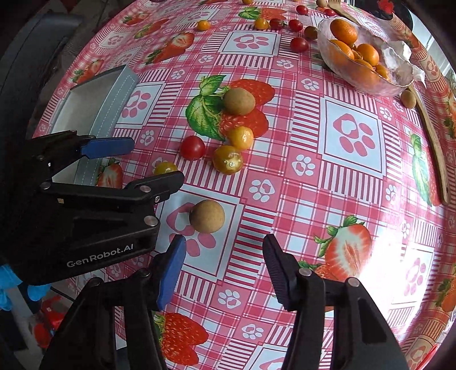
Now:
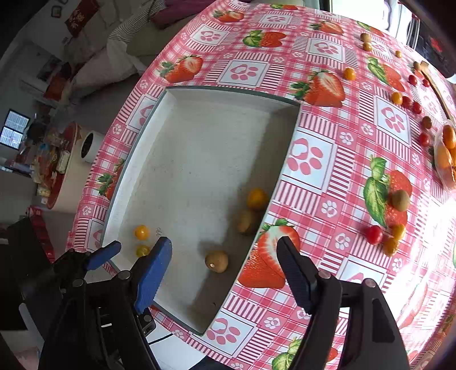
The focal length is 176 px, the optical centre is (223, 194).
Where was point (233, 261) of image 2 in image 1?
hidden
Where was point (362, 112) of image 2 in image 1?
[205, 48]
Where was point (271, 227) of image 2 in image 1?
[105, 168]
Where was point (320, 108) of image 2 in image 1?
[161, 62]
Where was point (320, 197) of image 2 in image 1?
[140, 131]
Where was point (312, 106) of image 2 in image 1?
[154, 64]
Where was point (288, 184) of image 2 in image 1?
[118, 129]
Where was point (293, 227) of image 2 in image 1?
[118, 163]
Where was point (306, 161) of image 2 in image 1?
[135, 106]
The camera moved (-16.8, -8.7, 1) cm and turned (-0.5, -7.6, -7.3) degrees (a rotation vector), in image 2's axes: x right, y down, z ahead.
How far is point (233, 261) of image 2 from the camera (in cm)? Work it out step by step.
Same point in image 1: hidden, so can't triangulate
Depth by eye ~ 18.9 cm
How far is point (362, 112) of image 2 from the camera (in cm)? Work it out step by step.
Same point in image 1: (205, 48)
Lens distortion: too large to triangulate
Depth by eye ~ 16.7 cm
